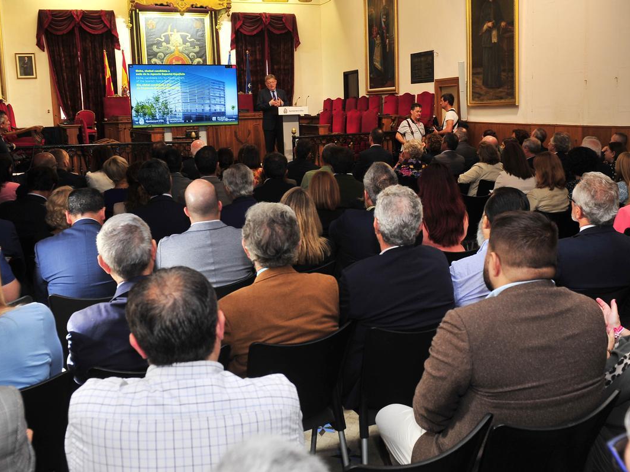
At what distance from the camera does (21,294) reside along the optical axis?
3.85 meters

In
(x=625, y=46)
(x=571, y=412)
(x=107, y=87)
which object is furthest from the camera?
(x=107, y=87)

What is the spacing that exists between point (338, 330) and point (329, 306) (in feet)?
0.88

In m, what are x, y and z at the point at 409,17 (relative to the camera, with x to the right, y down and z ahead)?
(1.99, -4.63, 13.56)

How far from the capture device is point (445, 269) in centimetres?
277

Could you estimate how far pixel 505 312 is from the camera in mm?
1804

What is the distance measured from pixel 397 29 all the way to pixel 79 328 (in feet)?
42.3

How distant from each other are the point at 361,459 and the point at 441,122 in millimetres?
10689

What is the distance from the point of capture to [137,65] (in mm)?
10976

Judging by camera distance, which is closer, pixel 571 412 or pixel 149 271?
pixel 571 412

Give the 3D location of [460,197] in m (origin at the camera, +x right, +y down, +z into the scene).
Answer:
(0.91, -0.24, 4.02)

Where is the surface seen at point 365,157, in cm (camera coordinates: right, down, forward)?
(60, -93, 758)

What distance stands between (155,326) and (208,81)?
1084 cm

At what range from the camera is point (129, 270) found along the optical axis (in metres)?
2.68

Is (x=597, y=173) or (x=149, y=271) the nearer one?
(x=149, y=271)

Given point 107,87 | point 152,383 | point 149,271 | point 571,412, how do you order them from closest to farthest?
point 152,383
point 571,412
point 149,271
point 107,87

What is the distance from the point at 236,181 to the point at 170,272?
310 centimetres

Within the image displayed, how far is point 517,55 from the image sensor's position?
10413 millimetres

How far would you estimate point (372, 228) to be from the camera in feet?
12.7

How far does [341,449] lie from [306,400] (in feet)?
1.79

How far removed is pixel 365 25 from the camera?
15.3m

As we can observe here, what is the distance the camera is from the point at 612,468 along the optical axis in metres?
1.97
